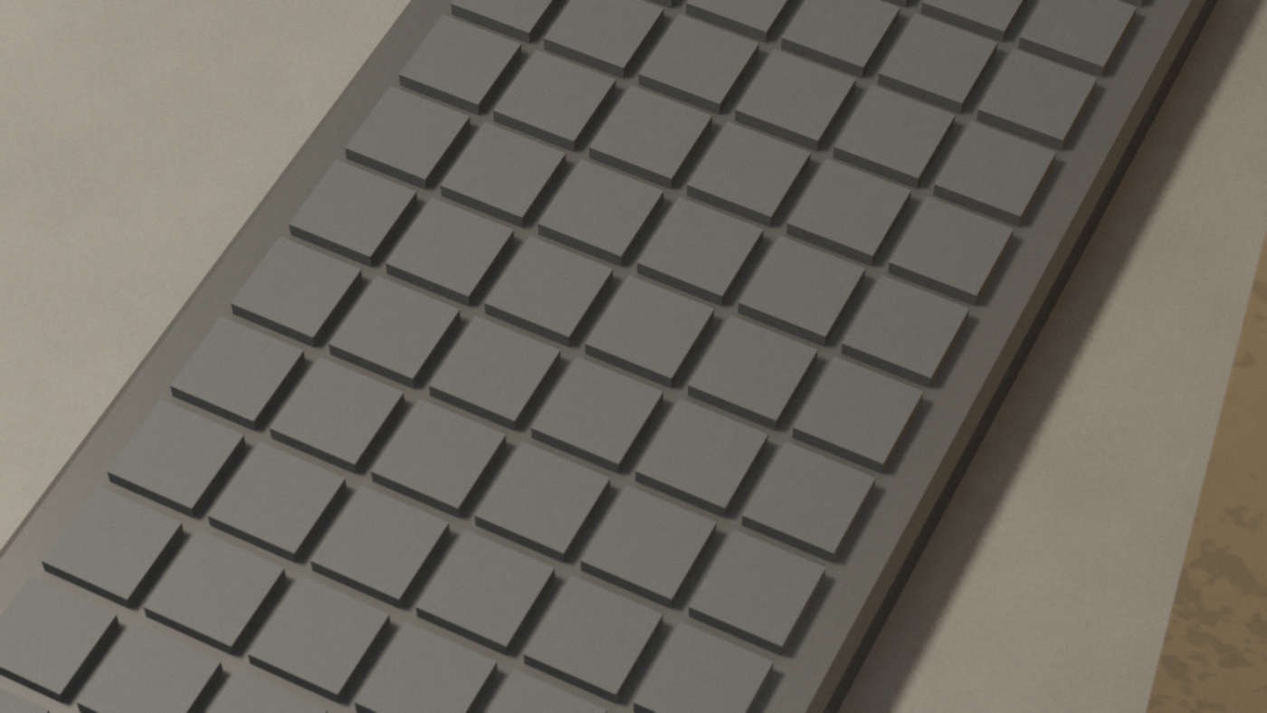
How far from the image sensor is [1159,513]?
0.500 m

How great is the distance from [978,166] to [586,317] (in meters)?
0.074

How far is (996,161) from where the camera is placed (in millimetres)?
523

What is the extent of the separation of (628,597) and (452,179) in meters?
0.088

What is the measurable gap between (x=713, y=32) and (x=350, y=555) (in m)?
0.125

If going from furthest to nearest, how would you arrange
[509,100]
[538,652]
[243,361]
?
[509,100] > [243,361] > [538,652]

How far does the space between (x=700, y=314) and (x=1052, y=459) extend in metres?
0.064

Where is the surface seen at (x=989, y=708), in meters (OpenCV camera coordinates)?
(0.056, 0.056, 0.479)

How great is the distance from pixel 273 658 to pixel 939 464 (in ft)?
0.365

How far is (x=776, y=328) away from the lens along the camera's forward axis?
0.506 metres

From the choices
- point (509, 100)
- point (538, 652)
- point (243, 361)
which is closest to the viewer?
point (538, 652)

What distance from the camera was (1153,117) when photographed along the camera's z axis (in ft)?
1.792

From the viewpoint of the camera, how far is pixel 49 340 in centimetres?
52.4

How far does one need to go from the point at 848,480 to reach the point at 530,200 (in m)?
0.078

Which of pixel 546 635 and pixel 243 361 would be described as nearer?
pixel 546 635

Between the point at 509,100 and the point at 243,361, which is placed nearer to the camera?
the point at 243,361

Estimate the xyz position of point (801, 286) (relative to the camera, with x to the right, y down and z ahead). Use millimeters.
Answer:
(28, -12, 508)

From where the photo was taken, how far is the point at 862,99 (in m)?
0.532

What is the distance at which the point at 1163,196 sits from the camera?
0.540 m

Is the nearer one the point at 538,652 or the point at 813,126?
the point at 538,652

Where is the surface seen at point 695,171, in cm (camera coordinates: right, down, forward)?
(1.1, -3.2, 52.3)

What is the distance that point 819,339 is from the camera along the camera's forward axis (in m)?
0.503

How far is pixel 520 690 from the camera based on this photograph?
46.2cm
